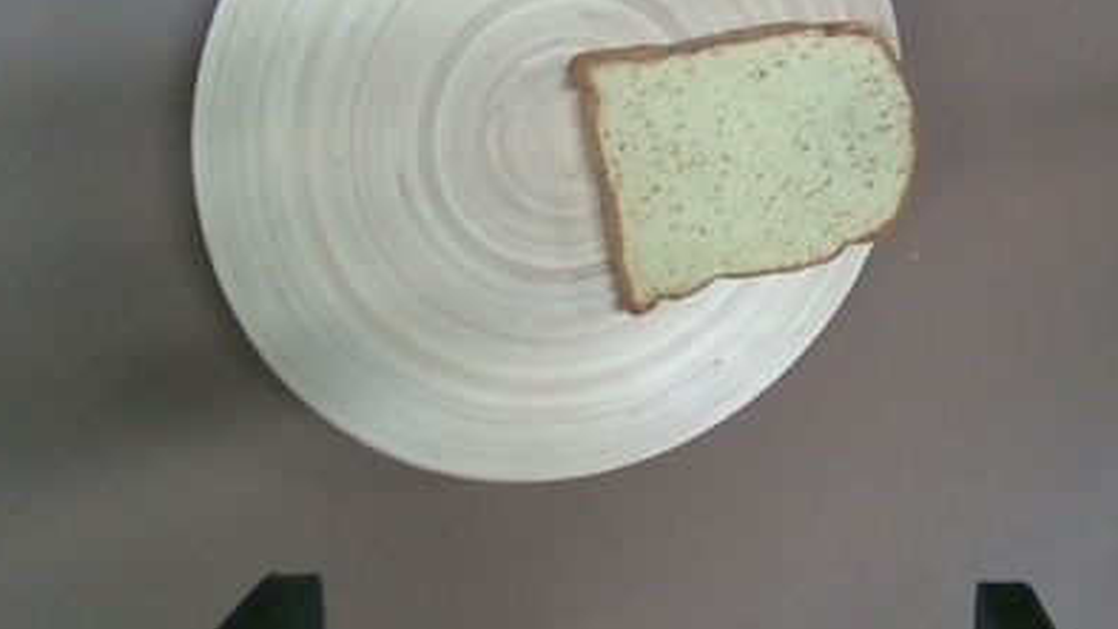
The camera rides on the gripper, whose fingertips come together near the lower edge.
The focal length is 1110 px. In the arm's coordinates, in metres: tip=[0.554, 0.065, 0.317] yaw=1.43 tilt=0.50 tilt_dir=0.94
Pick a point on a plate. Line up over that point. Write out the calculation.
Plate: pixel (416, 146)
Where the gripper would land: (354, 136)
Error right in the image ≈ 0.024 m
Error up in the image ≈ -0.010 m
Image right, in the arm's axes = (cos(yaw), sin(yaw)) = (cos(1.43), sin(1.43)) = (0.140, 0.990)
Image up, in the arm's axes = (-sin(yaw), cos(yaw)) = (-0.990, 0.140)
Move = error right × image right + error up × image up = 0.024 × (0.140, 0.990) + (-0.010) × (-0.990, 0.140) = (0.013, 0.022) m
Goal = tip + move = (0.554, 0.065) + (0.013, 0.022) = (0.567, 0.087) m
Length of the move = √(0.013² + 0.022²) = 0.026 m
Lined up already (within 0.02 m)? 0.026 ≥ 0.02, so no
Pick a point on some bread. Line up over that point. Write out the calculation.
Bread: pixel (746, 163)
Where the gripper would land: (354, 136)
Error right in the image ≈ 0.158 m
Error up in the image ≈ -0.029 m
Image right, in the arm's axes = (cos(yaw), sin(yaw)) = (cos(1.43), sin(1.43)) = (0.140, 0.990)
Image up, in the arm's axes = (-sin(yaw), cos(yaw)) = (-0.990, 0.140)
Move = error right × image right + error up × image up = 0.158 × (0.140, 0.990) + (-0.029) × (-0.990, 0.140) = (0.051, 0.152) m
Goal = tip + move = (0.554, 0.065) + (0.051, 0.152) = (0.605, 0.217) m
Length of the move = √(0.051² + 0.152²) = 0.160 m
Lined up already (within 0.02 m)? 0.160 ≥ 0.02, so no
